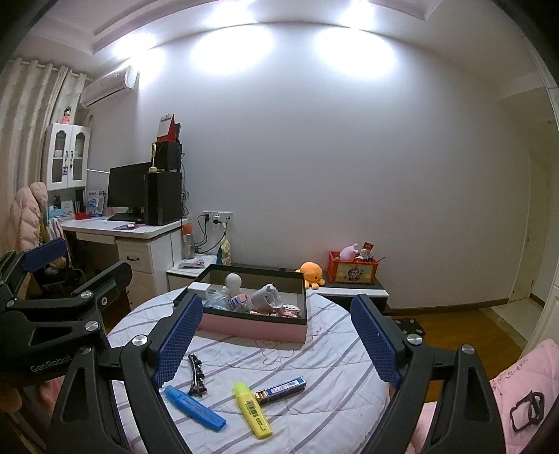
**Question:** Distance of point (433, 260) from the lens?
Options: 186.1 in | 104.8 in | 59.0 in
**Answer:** 59.0 in

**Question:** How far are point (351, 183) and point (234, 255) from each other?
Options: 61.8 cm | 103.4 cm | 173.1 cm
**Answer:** 103.4 cm

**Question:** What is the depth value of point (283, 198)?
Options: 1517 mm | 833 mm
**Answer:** 1517 mm

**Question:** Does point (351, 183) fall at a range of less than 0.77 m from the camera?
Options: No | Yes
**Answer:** No

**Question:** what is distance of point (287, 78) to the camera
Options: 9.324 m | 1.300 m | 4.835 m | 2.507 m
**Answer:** 1.300 m

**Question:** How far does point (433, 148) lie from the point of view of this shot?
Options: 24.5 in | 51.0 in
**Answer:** 51.0 in

